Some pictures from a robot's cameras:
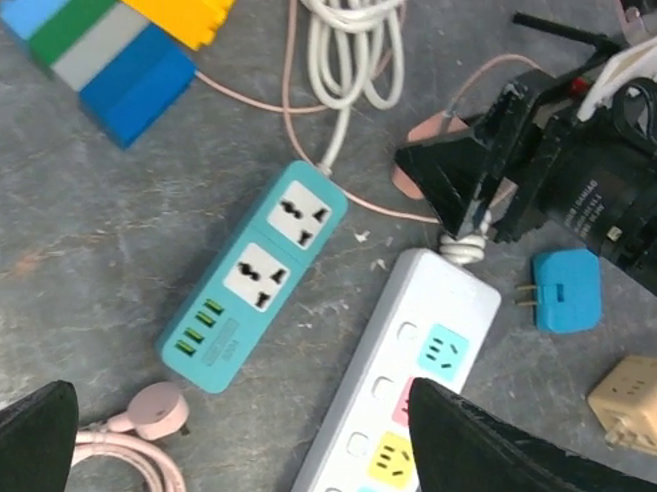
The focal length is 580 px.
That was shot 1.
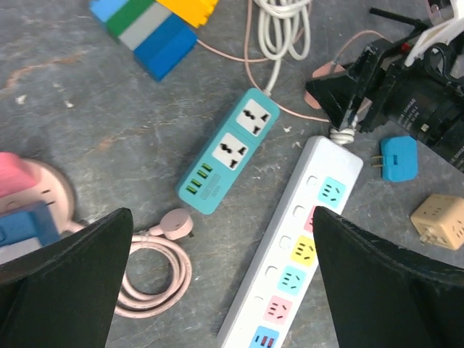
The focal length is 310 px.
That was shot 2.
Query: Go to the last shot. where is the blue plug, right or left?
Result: Right
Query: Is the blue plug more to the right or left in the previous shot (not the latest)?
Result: Right
